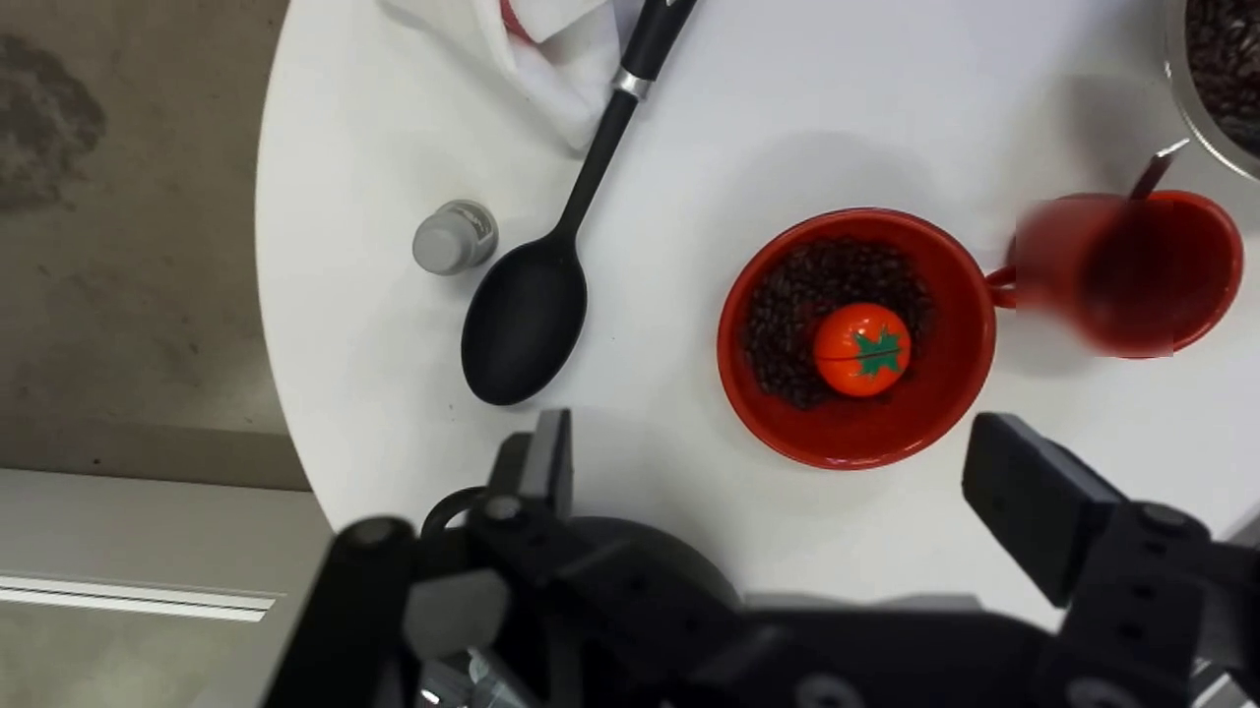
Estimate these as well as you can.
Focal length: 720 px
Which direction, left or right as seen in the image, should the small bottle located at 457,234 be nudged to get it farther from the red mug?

left

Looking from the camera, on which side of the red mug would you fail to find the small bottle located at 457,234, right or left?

right

